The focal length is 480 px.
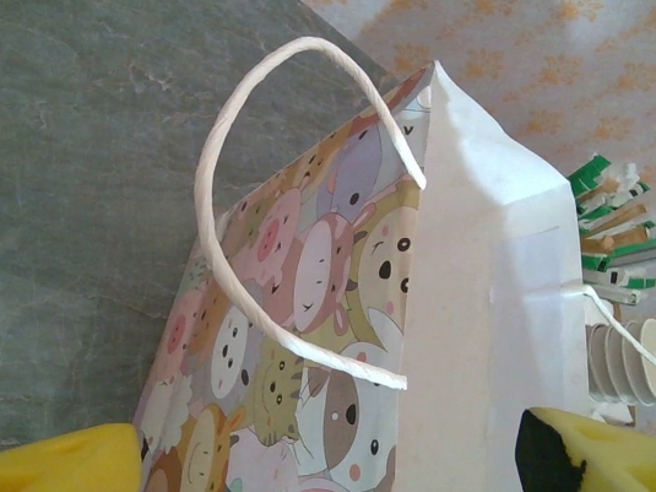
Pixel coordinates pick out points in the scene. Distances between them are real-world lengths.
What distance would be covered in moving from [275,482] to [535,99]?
64.3 centimetres

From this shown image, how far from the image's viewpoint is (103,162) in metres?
0.38

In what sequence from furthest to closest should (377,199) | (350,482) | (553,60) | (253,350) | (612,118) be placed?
(612,118), (553,60), (253,350), (377,199), (350,482)

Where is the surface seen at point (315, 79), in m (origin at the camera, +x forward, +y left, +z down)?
(0.561, 0.014, -0.193)

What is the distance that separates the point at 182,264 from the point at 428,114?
10.39 inches

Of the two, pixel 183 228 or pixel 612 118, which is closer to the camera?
pixel 183 228

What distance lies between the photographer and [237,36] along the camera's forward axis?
50.2 cm

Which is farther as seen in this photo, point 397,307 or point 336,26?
point 336,26

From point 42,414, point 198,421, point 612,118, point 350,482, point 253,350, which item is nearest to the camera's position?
point 350,482

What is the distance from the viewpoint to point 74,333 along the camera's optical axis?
335 mm

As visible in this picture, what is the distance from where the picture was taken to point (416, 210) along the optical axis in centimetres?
18.1

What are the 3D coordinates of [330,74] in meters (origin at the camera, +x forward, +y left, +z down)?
(0.581, -0.003, -0.206)

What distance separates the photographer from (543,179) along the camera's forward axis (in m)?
0.27

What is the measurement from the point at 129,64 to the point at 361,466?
394 millimetres

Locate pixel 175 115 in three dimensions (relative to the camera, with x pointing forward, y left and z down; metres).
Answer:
(0.433, 0.137, -0.117)

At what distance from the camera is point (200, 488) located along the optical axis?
23.0 cm

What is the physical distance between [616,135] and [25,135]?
73.5 cm

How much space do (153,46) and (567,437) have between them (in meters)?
0.46

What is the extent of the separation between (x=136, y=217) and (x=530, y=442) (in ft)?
1.18

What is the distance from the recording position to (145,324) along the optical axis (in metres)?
0.37

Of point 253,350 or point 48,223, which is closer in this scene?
point 253,350

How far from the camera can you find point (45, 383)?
1.038 ft

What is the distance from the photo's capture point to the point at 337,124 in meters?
0.57
